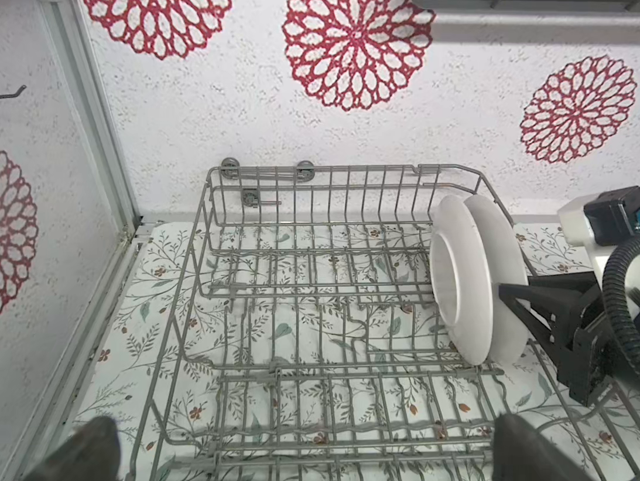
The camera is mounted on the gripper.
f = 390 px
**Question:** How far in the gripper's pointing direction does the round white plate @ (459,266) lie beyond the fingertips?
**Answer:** 277 millimetres

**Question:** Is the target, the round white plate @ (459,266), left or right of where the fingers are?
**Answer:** right

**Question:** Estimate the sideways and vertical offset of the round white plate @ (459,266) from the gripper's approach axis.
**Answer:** right by 157 millimetres, down by 140 millimetres

